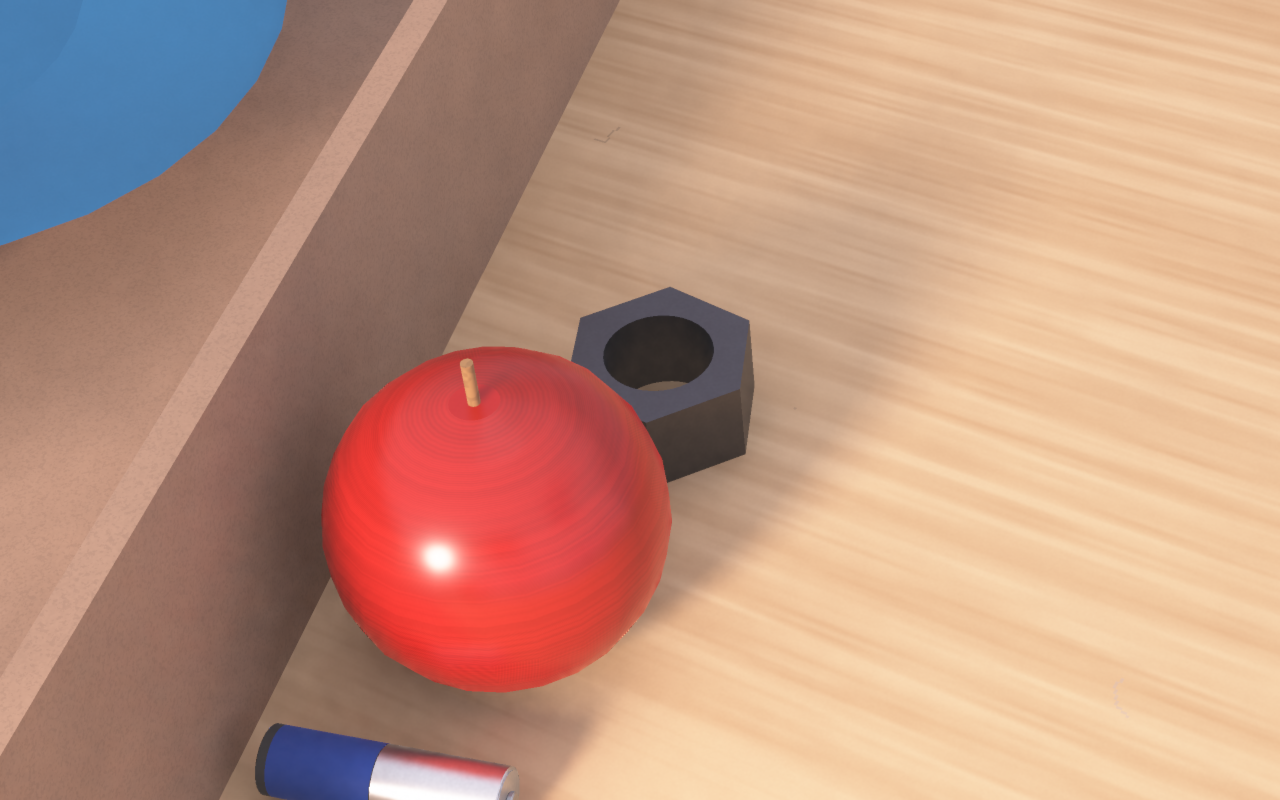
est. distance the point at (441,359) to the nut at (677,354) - 8.5 cm
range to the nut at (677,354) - 52.1 cm
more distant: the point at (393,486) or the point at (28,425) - The point at (28,425)
